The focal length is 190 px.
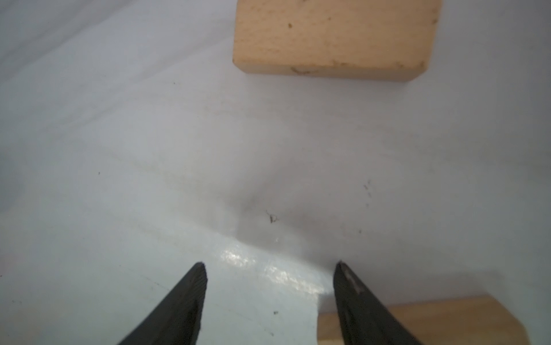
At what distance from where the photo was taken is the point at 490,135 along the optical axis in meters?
0.074

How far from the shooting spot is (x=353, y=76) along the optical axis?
0.083 metres

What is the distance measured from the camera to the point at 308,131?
9.3 cm

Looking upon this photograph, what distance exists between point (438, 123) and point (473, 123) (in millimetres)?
12

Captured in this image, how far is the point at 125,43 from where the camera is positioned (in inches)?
4.64

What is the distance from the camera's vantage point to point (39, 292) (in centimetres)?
18.0

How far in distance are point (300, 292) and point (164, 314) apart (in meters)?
0.069

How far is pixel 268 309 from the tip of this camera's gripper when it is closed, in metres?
0.034

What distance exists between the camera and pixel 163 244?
12.8 centimetres

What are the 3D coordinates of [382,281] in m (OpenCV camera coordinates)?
(0.054, 0.053, 0.092)

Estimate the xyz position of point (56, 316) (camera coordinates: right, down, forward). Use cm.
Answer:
(-19.5, 13.1, 17.6)

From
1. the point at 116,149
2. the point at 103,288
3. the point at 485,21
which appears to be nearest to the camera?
the point at 485,21

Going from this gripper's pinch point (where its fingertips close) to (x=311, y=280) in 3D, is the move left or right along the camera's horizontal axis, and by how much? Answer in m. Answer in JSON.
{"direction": "right", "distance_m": 0.024}

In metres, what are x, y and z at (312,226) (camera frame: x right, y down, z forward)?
(0.022, 0.030, 0.099)

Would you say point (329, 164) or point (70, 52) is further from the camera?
point (70, 52)

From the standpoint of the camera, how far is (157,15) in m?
0.109

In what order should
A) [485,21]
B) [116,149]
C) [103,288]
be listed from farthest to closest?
[103,288]
[116,149]
[485,21]

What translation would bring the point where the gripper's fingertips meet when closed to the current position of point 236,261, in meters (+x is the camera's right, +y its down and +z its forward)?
(-0.019, 0.004, 0.020)

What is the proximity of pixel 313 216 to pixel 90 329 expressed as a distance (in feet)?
0.704

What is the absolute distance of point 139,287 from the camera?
0.460 feet

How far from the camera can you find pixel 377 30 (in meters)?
0.069

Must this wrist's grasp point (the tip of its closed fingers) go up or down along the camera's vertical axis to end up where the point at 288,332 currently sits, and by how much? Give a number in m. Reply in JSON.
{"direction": "down", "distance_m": 0.040}

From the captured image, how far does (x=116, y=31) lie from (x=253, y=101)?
100 millimetres

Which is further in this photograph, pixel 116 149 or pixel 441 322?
pixel 116 149

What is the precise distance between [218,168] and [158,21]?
85 mm

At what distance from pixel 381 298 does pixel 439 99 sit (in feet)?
0.288

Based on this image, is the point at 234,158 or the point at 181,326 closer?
the point at 181,326
